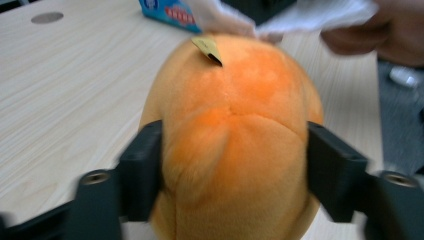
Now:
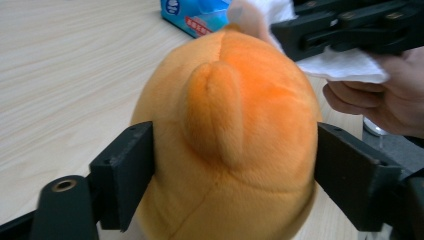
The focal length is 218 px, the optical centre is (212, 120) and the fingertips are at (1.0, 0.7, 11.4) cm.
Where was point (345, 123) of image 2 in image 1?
[356, 74]
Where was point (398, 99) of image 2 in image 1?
[407, 25]
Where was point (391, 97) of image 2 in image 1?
[398, 25]
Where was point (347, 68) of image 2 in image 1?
[326, 14]
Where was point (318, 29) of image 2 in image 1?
out of view
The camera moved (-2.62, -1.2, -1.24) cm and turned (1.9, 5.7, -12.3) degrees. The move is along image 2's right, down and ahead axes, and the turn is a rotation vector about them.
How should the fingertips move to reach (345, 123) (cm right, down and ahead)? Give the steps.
Same point in image 1: (356, 74)
Lens distortion: small
Without the rotation = (356, 74) rotated by (-1.9, -5.7, 12.3) degrees = (331, 111)
Shift in x = 331 - 345 = -14 px
Pixels from centre = 331 - 212 = 119 px
Depth = (focal length * move right - pixels from centre * move ahead) / shift = (218 * (-2.62) - 119 * (-1.24)) / (-14) = (-571.16 - (-147.56)) / (-14) = -423.6 / (-14) = 30.3 cm
Right of the camera ~ 18.8 cm
Down from the camera ~ 0.5 cm
From the fingertips = (right, down, depth) - fingertips = (18.8, 0.5, 30.3) - (1.0, 0.7, 11.4) = (17.8, -0.2, 18.9) cm
Would the fingertips close on that exact spot? no
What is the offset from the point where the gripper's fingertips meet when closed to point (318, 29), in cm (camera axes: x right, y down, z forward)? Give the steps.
Same point in image 1: out of view, so can't triangulate
Estimated depth ~ 12.0 cm
Right of the camera = (x - centre x) * depth / focal length = (318 - 212) * 12.0 / 218 = 5.8 cm
Down from the camera = (y - centre y) * depth / focal length = (29 - 120) * 12.0 / 218 = -5.0 cm
From the fingertips = (right, down, depth) - fingertips = (5.8, -5.0, 12.0) - (1.0, 0.7, 11.4) = (4.8, -5.7, 0.6) cm
Would the fingertips close on that exact spot? no
